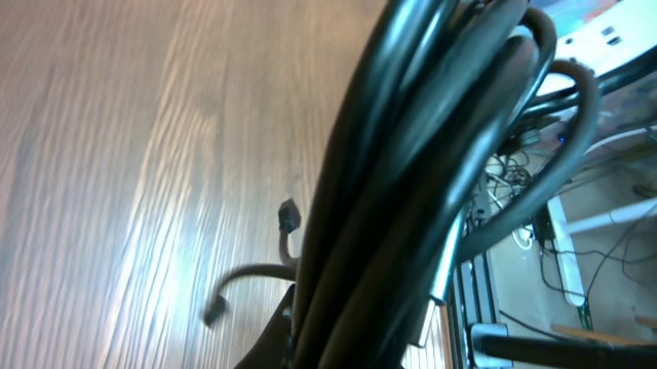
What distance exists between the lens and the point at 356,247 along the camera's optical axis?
0.06 metres

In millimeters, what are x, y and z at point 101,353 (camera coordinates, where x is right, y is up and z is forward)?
(-212, -156, 306)

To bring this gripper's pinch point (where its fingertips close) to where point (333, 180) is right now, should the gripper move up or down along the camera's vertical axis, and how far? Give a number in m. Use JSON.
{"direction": "up", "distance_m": 0.035}

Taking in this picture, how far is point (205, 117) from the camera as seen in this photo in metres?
0.41

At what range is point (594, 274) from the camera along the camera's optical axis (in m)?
1.60

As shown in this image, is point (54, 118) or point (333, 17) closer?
point (54, 118)

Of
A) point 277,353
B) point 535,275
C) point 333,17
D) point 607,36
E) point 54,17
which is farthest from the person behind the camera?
point 535,275

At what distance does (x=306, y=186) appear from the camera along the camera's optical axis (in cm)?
41.5

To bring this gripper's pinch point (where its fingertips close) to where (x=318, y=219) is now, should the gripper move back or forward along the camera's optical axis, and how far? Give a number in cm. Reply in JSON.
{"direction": "back", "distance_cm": 2.8}

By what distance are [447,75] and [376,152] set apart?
19mm

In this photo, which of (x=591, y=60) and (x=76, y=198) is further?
(x=76, y=198)

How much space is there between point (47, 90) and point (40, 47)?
0.06 metres

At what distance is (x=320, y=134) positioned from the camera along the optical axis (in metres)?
0.45

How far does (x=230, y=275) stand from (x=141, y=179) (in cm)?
14.5

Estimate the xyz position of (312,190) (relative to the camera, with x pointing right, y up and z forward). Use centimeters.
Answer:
(-2.1, -0.6, 41.5)

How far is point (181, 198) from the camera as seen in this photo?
1.219 feet

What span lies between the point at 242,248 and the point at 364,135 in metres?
0.33

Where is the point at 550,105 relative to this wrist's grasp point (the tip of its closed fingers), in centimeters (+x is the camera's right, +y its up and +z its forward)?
(19.2, 10.3, 19.1)

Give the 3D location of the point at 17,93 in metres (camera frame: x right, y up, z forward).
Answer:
(-0.345, 0.101, 0.366)

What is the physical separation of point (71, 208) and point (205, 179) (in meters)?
0.14

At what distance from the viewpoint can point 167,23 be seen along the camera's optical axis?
444 millimetres

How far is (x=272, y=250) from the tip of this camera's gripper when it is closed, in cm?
29.3

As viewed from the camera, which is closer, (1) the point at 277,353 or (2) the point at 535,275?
(1) the point at 277,353

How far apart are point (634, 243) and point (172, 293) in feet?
6.77

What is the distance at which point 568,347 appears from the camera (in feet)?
0.95

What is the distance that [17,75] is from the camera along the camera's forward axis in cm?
37.3

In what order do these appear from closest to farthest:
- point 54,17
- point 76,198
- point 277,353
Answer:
point 277,353 < point 76,198 < point 54,17
